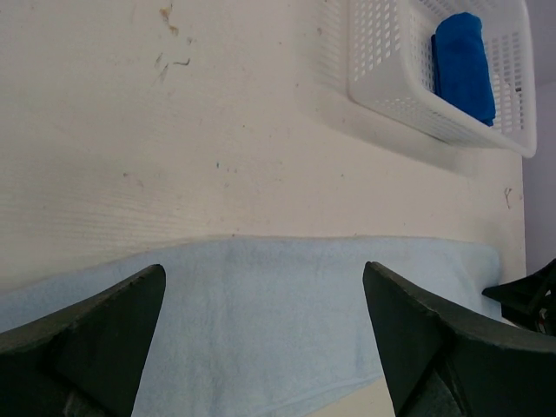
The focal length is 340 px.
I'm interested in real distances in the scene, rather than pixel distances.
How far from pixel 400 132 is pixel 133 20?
1.157ft

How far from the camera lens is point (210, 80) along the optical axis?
0.300 metres

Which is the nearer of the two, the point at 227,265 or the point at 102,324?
the point at 102,324

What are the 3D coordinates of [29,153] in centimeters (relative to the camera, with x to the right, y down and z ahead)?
(-16.5, -3.8, 21.7)

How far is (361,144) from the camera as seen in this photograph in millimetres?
419

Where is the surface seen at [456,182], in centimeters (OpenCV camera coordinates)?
(28.8, -4.9, 56.1)

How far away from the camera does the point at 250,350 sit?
0.300m

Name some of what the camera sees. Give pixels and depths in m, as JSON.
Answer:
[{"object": "basket", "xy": [382, 61], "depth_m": 0.342}, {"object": "dark blue towel", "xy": [465, 65], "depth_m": 0.485}, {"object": "pale towel", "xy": [261, 330], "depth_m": 0.308}]

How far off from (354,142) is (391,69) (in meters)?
0.101

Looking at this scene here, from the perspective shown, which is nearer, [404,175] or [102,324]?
[102,324]

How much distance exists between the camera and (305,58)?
0.373 metres

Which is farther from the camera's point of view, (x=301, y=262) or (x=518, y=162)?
(x=518, y=162)

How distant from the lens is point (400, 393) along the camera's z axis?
4.21 inches

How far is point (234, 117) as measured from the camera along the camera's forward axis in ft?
1.025

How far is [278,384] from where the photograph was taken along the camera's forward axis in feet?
1.035

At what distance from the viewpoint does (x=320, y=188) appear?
0.370 metres

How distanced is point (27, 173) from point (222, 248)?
0.148 m

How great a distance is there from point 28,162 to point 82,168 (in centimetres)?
3.0
